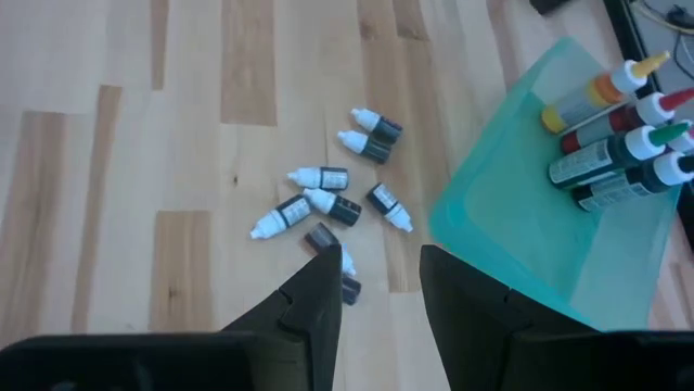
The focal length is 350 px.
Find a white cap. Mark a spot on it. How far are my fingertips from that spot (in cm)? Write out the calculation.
Where the fingertips would meet: at (382, 257), depth ~ 10.9 cm
White cap: at (352, 139), depth ~ 30.4 cm
Ahead = object depth - fingertip depth = 30.4 - 10.9 = 19.5 cm
Right of the fingertips ~ -0.6 cm
Down from the fingertips ~ -6.8 cm
Total distance = sqrt(ahead**2 + right**2 + down**2) = sqrt(19.5**2 + (-0.6)**2 + (-6.8)**2) = 20.7 cm
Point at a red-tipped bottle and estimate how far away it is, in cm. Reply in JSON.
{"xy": [652, 112], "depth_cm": 31.7}
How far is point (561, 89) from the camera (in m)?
0.398
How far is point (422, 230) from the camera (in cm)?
31.7
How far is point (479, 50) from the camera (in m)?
0.408
